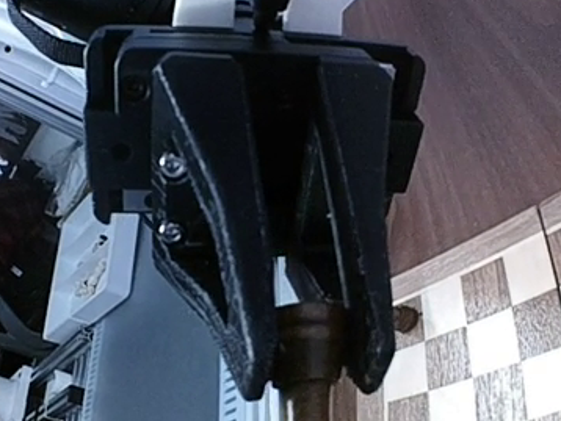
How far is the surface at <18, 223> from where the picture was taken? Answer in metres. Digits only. 1.306
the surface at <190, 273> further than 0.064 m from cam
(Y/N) Y
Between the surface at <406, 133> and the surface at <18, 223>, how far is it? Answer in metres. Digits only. 1.360
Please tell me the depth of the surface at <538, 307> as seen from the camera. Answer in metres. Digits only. 0.248
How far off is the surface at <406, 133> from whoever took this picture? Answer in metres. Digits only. 0.167
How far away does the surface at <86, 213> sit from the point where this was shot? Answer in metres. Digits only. 0.969
